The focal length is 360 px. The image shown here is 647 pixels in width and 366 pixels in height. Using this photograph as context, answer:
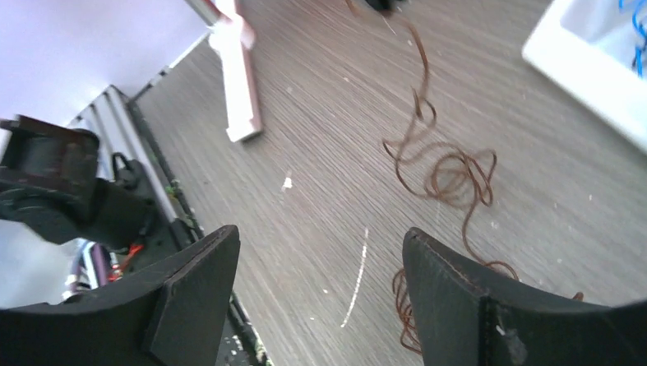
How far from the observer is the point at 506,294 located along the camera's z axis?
7.5cm

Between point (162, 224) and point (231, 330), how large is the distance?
0.483 ft

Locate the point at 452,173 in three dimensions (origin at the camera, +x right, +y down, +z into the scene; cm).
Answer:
(10.3, -0.8, 28.3)

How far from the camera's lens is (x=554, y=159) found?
0.840ft

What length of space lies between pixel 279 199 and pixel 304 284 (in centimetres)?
8.9

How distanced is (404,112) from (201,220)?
0.233 metres

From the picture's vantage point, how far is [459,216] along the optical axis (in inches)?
10.45

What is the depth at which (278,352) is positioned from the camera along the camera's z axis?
276 mm

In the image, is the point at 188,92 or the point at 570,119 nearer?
the point at 570,119

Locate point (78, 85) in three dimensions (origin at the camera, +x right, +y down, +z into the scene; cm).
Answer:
(-39.0, -15.6, 56.6)

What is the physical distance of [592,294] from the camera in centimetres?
21.1

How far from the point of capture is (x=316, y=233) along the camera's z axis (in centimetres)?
30.9

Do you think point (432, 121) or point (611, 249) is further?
point (432, 121)

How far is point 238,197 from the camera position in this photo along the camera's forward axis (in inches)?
14.38

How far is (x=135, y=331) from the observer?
0.230 feet

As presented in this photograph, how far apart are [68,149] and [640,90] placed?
0.416 m

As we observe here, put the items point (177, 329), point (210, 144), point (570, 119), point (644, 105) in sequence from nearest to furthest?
point (177, 329), point (644, 105), point (570, 119), point (210, 144)

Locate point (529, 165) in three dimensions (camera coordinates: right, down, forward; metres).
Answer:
(0.152, -0.013, 0.261)

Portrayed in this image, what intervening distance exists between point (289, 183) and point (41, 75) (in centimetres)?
46.1

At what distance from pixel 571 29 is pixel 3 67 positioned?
680 millimetres

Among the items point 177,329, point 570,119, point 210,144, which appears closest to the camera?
point 177,329

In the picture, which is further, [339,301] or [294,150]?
[294,150]

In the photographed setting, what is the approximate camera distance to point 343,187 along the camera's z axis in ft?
1.047
